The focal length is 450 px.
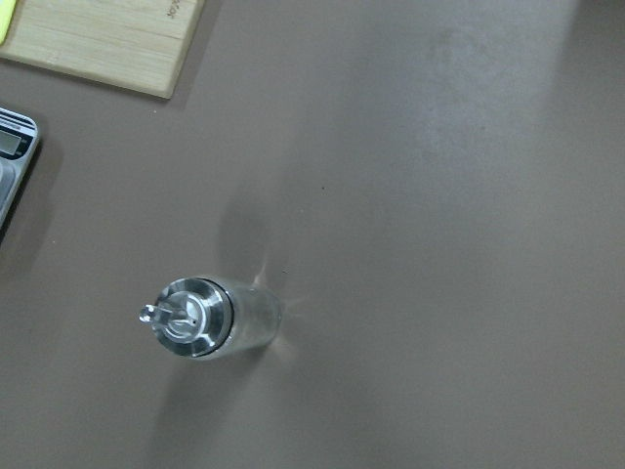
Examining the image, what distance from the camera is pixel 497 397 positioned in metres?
0.421

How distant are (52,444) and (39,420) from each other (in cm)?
2.8

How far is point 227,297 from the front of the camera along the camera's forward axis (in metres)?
0.307

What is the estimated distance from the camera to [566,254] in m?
0.434

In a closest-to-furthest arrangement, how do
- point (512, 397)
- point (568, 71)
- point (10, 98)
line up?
point (512, 397) → point (568, 71) → point (10, 98)

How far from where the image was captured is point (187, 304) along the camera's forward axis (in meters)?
0.291

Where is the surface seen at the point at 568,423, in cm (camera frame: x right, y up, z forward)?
(23.3, -17.4, 41.1)

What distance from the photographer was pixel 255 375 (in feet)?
1.474

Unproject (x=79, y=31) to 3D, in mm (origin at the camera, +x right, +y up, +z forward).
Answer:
(-267, 230, 514)

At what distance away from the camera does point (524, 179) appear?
0.449 m

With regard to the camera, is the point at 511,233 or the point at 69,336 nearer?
the point at 511,233

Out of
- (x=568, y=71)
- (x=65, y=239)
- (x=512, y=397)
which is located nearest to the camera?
(x=512, y=397)

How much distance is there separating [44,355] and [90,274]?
0.317 ft

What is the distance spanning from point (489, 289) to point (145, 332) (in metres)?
0.349

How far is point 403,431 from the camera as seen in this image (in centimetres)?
42.6

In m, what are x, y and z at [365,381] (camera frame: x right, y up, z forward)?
(0.050, -0.144, 0.437)

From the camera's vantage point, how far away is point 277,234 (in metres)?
0.469

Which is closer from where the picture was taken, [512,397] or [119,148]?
[512,397]

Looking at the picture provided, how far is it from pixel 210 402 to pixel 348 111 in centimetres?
33.0

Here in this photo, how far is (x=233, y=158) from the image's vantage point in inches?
19.18

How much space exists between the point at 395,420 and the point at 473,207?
22.0 cm

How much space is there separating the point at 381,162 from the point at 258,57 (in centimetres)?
18.3

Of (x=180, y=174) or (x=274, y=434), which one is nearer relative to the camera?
(x=274, y=434)
